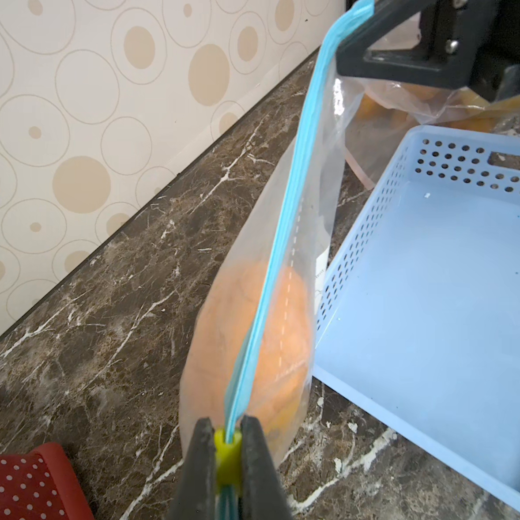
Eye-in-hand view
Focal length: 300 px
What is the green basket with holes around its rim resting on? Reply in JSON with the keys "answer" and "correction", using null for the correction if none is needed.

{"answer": "a dark brown marble-patterned surface", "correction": "The basket is light blue, not green."}

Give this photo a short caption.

Gripper holding a zip bag's seal

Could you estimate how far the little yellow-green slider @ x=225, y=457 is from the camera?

About 80mm.

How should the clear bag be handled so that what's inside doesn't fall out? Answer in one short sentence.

Keep the bag's opening facing up and hold it gently without tipping it over.

